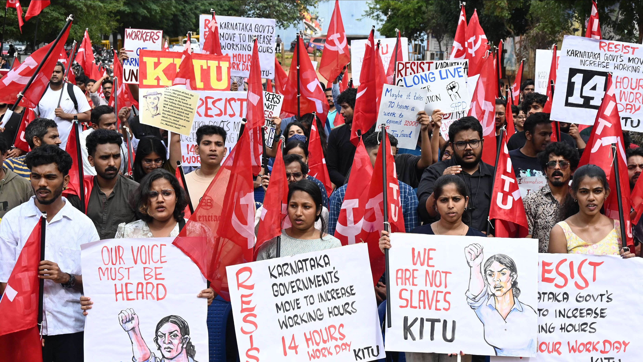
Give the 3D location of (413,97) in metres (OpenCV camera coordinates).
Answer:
(0.98, -0.89, 7.04)

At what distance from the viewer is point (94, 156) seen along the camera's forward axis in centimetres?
545

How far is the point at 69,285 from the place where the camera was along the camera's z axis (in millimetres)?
4383

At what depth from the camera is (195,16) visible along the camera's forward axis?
5441 cm

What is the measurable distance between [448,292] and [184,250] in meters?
1.79

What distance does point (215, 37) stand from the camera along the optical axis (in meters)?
9.95

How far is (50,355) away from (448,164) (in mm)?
3433

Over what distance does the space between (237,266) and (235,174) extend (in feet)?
2.51

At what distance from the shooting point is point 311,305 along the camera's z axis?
4.46 m

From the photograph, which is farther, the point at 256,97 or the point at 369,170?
the point at 256,97

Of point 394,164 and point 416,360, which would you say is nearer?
point 416,360

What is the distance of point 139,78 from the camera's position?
8055mm

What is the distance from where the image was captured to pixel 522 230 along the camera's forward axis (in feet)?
17.4

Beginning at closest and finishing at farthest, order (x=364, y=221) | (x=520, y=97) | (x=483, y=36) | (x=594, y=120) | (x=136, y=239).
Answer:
(x=136, y=239)
(x=364, y=221)
(x=594, y=120)
(x=483, y=36)
(x=520, y=97)

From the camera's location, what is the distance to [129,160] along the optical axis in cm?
741

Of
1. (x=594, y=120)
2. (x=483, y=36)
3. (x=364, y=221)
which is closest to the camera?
(x=364, y=221)

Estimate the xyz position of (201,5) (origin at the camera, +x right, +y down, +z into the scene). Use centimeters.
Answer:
(-962, -1397, 5269)

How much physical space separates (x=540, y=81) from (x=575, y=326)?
26.1 ft

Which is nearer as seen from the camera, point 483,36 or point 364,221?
point 364,221

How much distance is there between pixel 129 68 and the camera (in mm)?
10633

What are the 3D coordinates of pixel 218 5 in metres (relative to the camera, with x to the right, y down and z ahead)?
(-8.50, -14.43, 54.44)

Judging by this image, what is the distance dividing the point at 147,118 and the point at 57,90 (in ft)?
10.4

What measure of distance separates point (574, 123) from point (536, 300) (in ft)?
10.1
